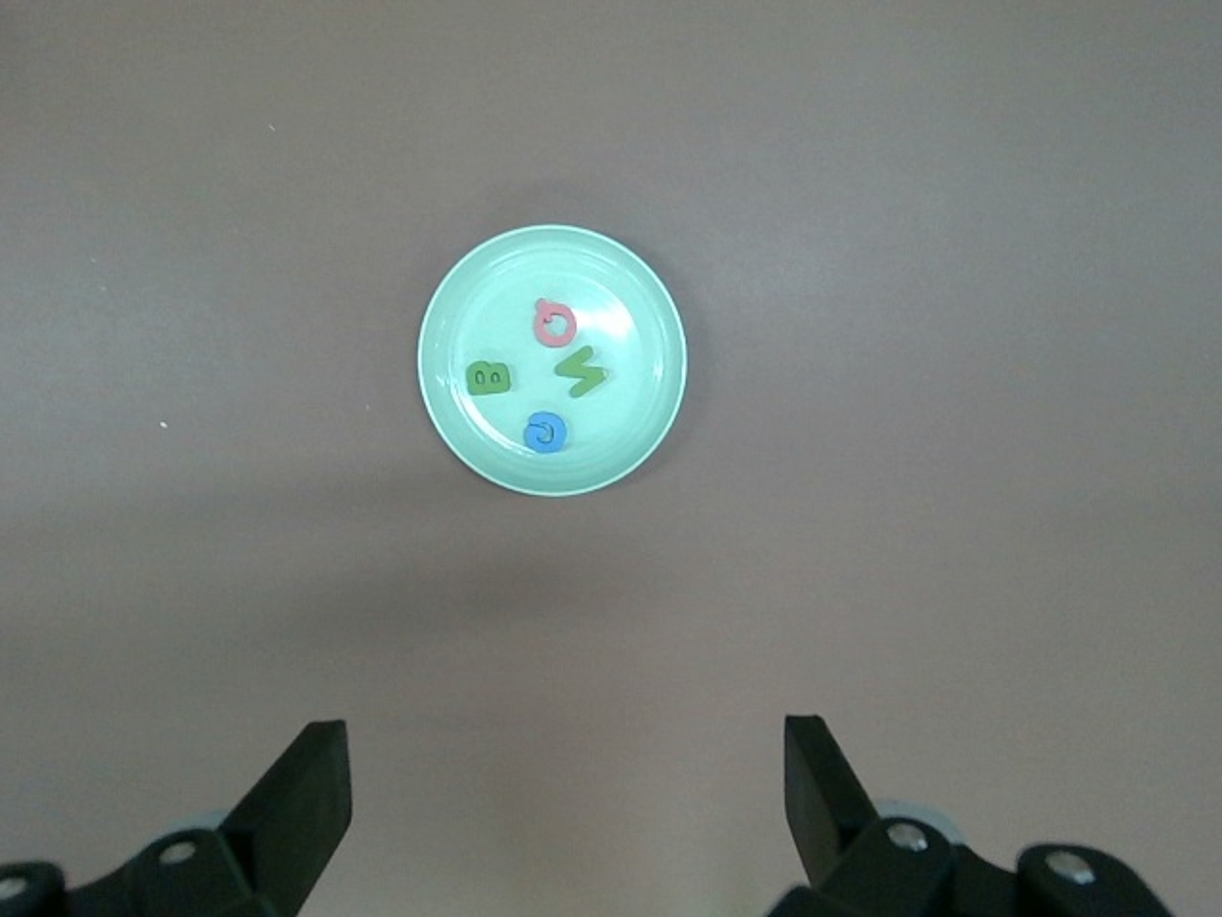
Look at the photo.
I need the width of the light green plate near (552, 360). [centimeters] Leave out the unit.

20

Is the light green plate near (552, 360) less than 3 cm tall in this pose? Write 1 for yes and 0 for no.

1

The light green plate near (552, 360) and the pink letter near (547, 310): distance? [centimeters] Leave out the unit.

4

